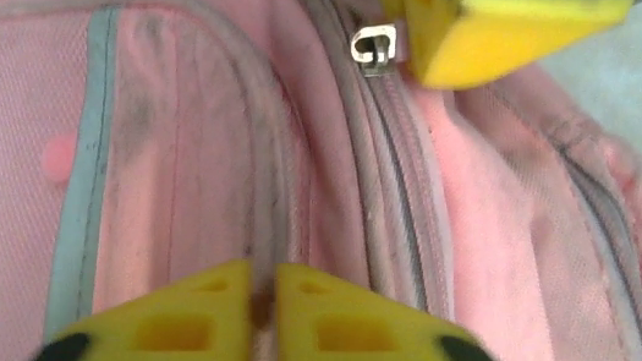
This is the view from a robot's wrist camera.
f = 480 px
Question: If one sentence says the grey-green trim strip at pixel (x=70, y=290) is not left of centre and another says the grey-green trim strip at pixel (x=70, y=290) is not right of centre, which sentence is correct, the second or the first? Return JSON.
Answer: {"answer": "the second"}

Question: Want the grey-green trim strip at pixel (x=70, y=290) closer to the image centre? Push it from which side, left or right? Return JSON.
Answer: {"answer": "left"}

